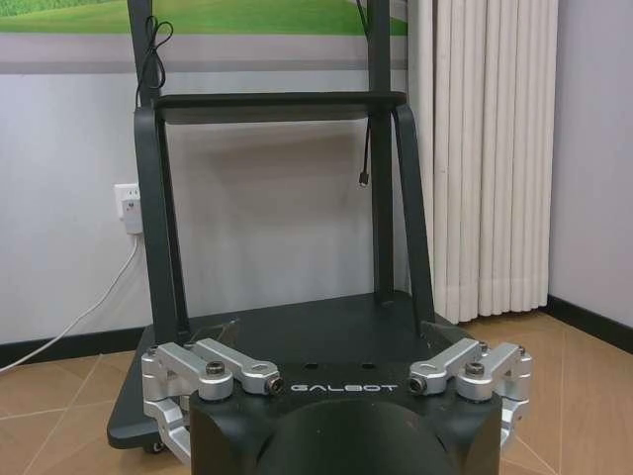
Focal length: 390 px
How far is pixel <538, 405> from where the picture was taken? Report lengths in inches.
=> Roughly 28 in.
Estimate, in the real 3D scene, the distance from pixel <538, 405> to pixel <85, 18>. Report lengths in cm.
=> Just about 124 cm.
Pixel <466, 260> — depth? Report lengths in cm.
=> That's 100 cm.
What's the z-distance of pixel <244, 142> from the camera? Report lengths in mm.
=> 982 mm.
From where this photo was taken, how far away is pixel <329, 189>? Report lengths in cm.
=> Looks like 105 cm.
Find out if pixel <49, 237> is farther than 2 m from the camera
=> No
